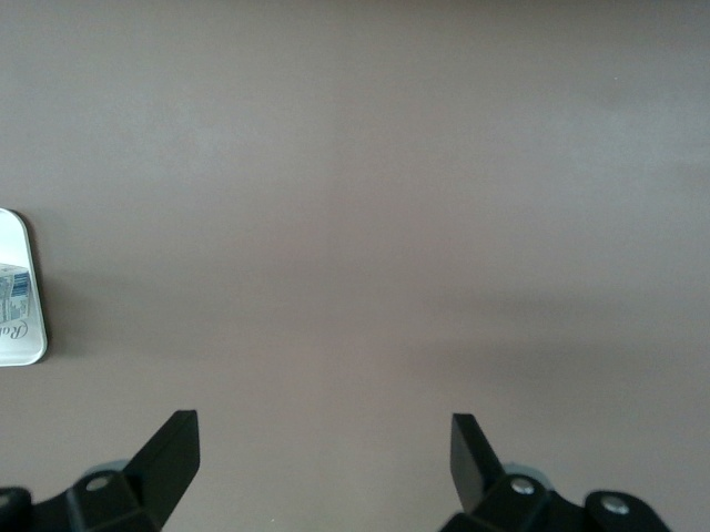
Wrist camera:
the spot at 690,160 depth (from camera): 562 mm
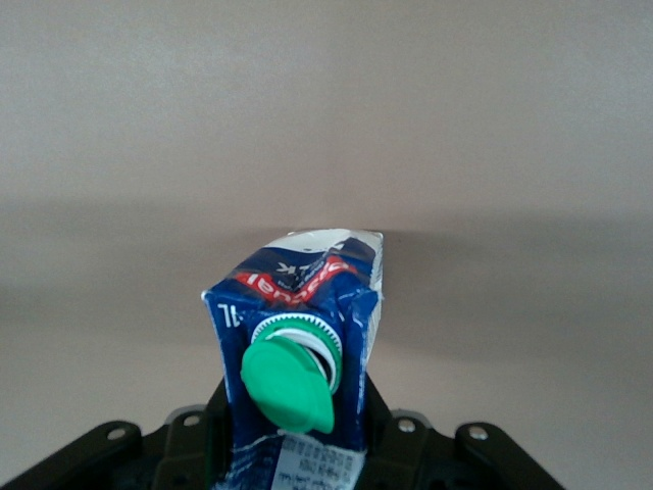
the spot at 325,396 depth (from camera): 111 mm
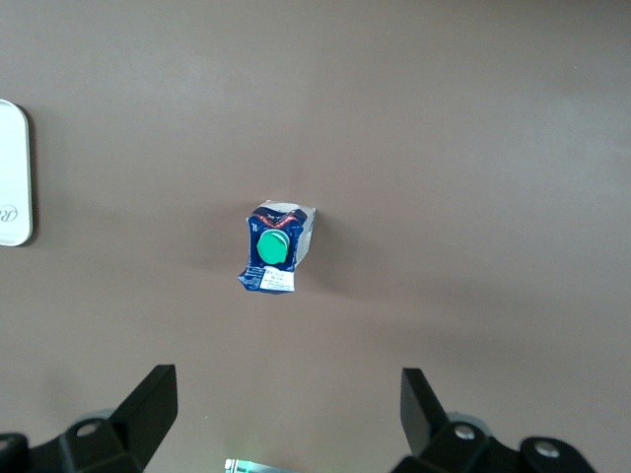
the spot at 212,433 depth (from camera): 668 mm
